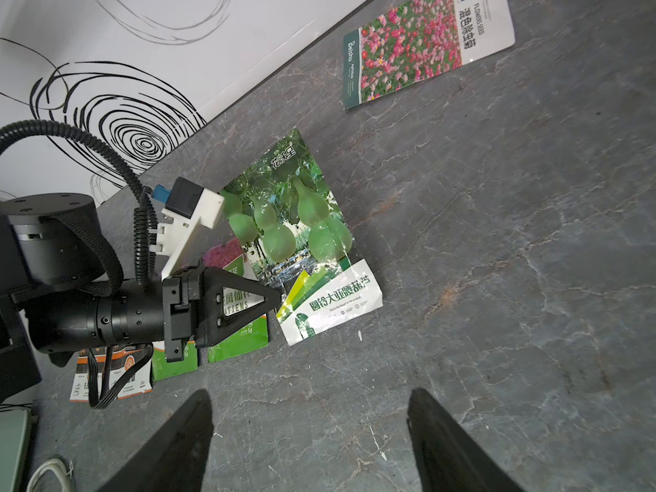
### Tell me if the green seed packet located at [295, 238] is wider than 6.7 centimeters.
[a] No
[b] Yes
[b] Yes

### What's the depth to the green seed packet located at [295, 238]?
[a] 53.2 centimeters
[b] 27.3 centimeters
[b] 27.3 centimeters

